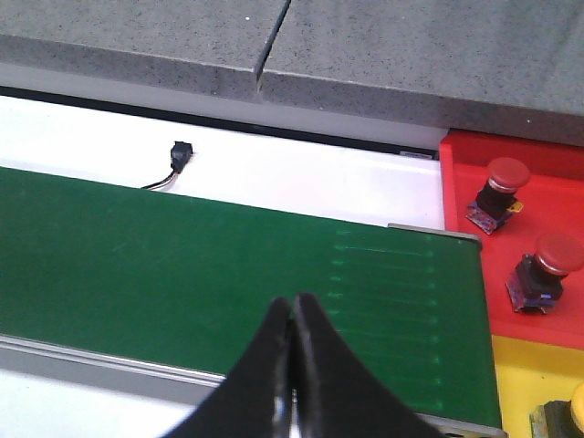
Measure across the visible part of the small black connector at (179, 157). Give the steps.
Physical size: about 3.7 cm
Opposite edges: (173, 169), (187, 142)
Apparent size = sqrt((187 - 173)^2 + (169 - 142)^2) = 30 px
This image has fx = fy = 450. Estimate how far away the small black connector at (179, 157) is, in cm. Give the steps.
Distance from the camera = focal length * physical size / apparent size = 450 * 3.7 / 30 = 55.5 cm
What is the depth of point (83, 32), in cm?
52.2
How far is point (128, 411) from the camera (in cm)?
34.8
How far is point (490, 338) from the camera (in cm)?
32.2
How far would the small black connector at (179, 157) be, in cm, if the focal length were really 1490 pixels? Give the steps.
Distance from the camera = focal length * physical size / apparent size = 1490 * 3.7 / 30 = 183.8 cm
